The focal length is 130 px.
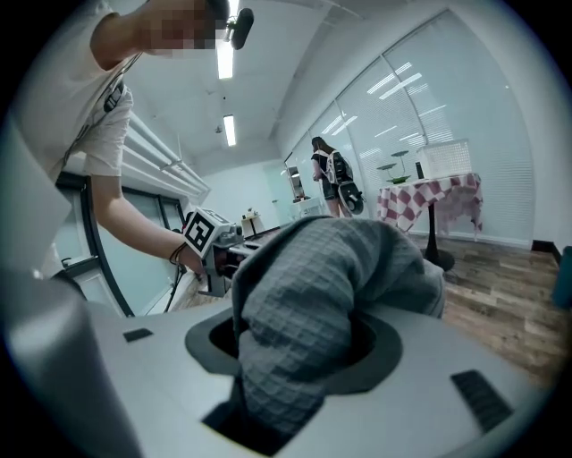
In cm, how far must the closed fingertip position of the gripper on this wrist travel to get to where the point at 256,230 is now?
449.3

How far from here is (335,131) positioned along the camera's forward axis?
2.096 metres

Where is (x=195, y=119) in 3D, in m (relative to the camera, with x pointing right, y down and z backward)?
(-2.223, -2.544, -2.229)

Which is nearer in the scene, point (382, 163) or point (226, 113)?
point (382, 163)

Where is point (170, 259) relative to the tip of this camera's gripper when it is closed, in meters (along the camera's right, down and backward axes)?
(-0.255, 0.015, -0.125)

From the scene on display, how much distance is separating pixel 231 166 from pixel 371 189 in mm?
4186

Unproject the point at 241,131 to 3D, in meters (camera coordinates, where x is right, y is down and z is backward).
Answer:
(-1.493, -2.953, -3.470)

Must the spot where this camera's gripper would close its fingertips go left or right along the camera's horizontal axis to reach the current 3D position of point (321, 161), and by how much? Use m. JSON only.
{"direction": "right", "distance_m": 0.441}

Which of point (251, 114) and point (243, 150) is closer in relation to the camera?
point (251, 114)

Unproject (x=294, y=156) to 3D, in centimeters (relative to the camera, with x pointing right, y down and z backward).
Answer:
(12.1, -222.6, -384.6)

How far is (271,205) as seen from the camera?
14.999ft

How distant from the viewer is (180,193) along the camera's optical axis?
258.7cm

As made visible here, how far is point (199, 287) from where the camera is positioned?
70.37 inches

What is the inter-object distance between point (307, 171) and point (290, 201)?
148.4cm

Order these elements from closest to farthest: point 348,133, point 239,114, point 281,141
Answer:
point 348,133 → point 239,114 → point 281,141

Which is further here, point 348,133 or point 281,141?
point 281,141

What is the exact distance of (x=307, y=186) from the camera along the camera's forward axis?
383.4 centimetres

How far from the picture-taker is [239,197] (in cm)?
424.9

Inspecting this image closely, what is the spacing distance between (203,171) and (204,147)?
787mm

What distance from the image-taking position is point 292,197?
4779 mm

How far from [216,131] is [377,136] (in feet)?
10.959

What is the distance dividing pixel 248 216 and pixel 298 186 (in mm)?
2038

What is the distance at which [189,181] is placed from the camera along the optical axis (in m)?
2.644

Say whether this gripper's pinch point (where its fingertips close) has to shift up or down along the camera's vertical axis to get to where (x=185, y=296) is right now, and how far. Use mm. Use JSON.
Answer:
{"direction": "down", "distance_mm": 934}

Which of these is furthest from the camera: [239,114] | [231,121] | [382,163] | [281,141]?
[281,141]

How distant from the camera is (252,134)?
3.803m

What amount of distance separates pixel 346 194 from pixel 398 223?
1.008 meters
